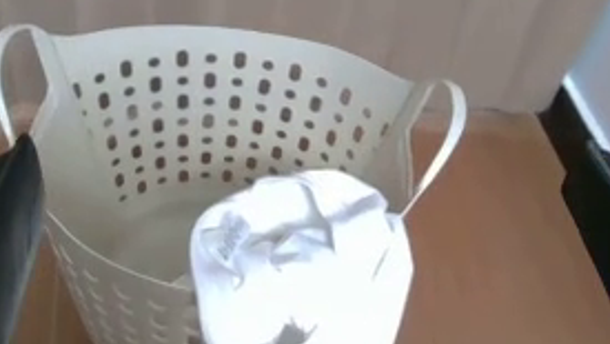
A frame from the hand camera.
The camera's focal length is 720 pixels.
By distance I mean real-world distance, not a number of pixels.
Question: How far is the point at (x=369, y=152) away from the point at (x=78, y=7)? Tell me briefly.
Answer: It's about 0.446 m.

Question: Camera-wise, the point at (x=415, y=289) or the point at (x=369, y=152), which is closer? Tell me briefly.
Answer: That would be the point at (x=369, y=152).

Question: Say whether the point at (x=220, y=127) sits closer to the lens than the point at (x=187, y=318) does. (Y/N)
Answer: N

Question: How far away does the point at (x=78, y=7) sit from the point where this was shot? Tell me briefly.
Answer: Around 0.985 m.

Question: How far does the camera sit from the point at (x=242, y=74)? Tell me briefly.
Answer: The depth is 0.904 m.

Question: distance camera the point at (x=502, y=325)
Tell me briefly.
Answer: Approximately 1.019 m.

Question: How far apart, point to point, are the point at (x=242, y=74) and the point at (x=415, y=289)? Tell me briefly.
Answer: 0.394 m or so.

